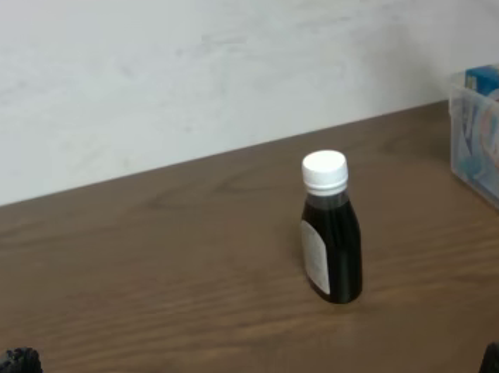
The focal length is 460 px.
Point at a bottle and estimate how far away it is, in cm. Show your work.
Pixel: (329, 227)
Opposite edges: (302, 229), (357, 225)
Apparent size = sqrt((357 - 302)^2 + (229 - 225)^2) = 55 px
Physical size: about 3.8 cm
Distance = focal length * physical size / apparent size = 460 * 3.8 / 55 = 31.8 cm
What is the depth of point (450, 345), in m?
0.298
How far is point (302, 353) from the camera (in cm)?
31.2
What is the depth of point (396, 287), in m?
0.351
